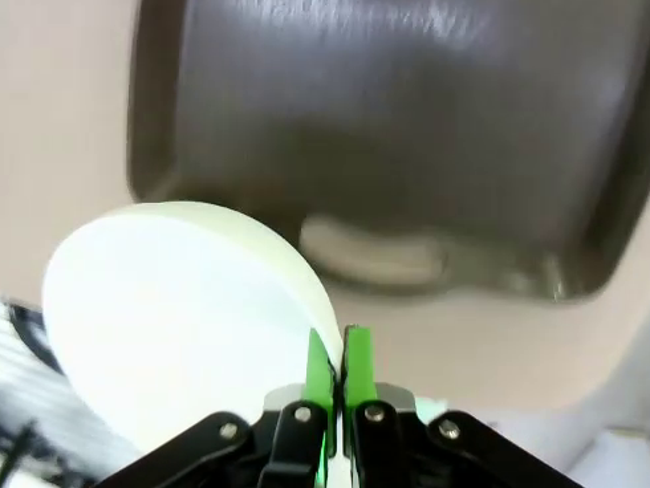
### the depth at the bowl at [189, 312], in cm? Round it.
Depth: 17 cm.

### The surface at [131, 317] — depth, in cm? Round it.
About 16 cm.

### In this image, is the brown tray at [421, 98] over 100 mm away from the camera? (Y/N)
Y

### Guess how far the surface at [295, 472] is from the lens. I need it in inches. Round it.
3 in from the camera.

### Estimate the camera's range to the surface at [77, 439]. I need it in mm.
It's about 666 mm away.

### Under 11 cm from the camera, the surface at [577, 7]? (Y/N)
N

